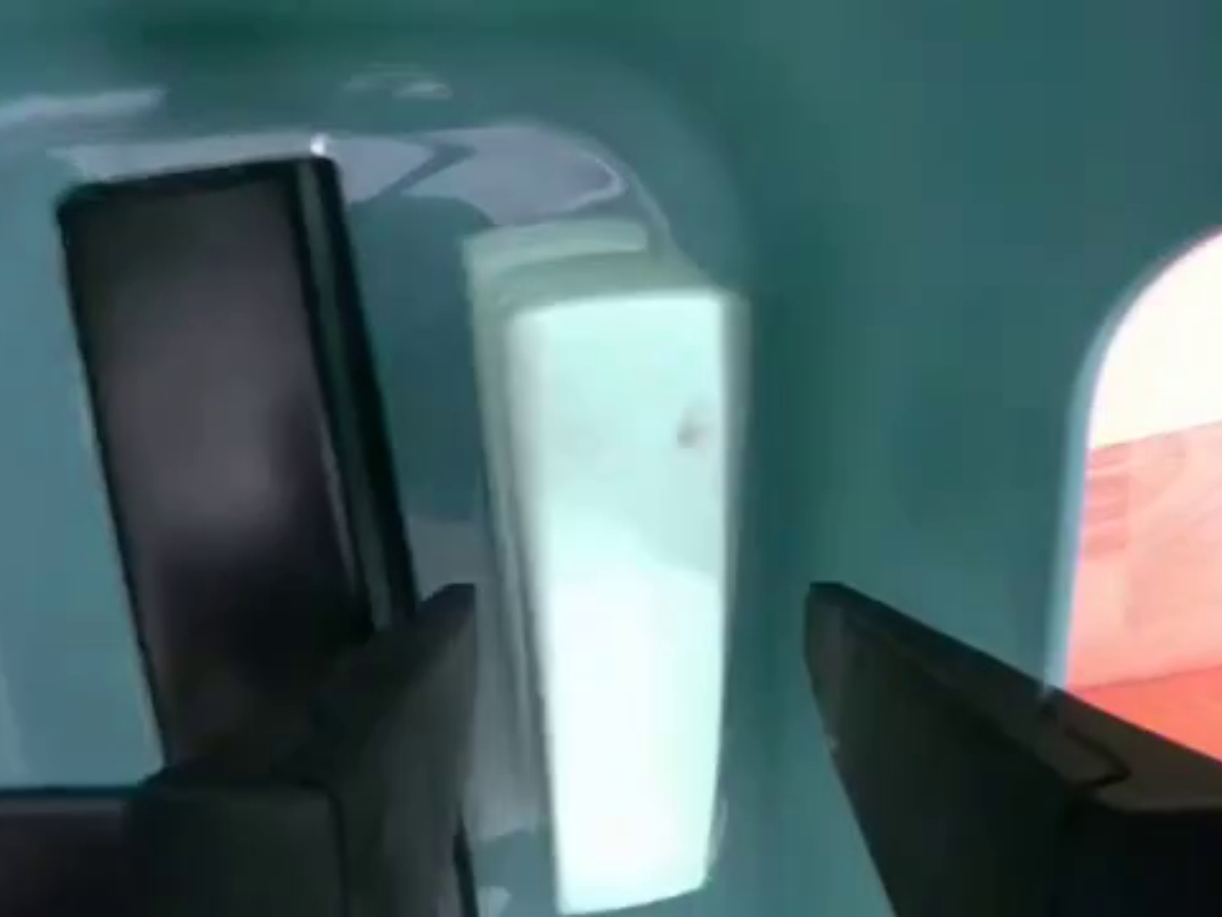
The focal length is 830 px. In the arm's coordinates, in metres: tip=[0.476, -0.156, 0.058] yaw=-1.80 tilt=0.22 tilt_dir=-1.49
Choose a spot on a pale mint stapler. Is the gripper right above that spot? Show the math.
Pale mint stapler: pixel (607, 510)
Going straight down, the gripper lands at: (615, 578)
Error right in the image ≈ -0.001 m
Error up in the image ≈ 0.010 m
Image right, in the arm's axes = (cos(yaw), sin(yaw)) = (cos(-1.80), sin(-1.80)) = (-0.227, -0.974)
Image up, in the arm's axes = (-sin(yaw), cos(yaw)) = (0.974, -0.227)
Move = error right × image right + error up × image up = -0.001 × (-0.227, -0.974) + 0.010 × (0.974, -0.227) = (0.010, -0.001) m
Target = tip + move = (0.476, -0.156) + (0.010, -0.001) = (0.486, -0.157) m
Distance to move = √(0.010² + (-0.001)²) = 0.010 m
Lined up (within 0.02 m)? 0.010 < 0.02, so yes
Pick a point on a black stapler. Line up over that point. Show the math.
Black stapler: pixel (220, 419)
Going straight down, the gripper lands at: (615, 578)
Error right in the image ≈ -0.052 m
Error up in the image ≈ 0.025 m
Image right, in the arm's axes = (cos(yaw), sin(yaw)) = (cos(-1.80), sin(-1.80)) = (-0.227, -0.974)
Image up, in the arm's axes = (-sin(yaw), cos(yaw)) = (0.974, -0.227)
Move = error right × image right + error up × image up = -0.052 × (-0.227, -0.974) + 0.025 × (0.974, -0.227) = (0.036, 0.045) m
Target = tip + move = (0.476, -0.156) + (0.036, 0.045) = (0.512, -0.111) m
Distance to move = √(0.036² + 0.045²) = 0.058 m
Lined up before moving (within 0.02 m)? 0.058 ≥ 0.02, so no
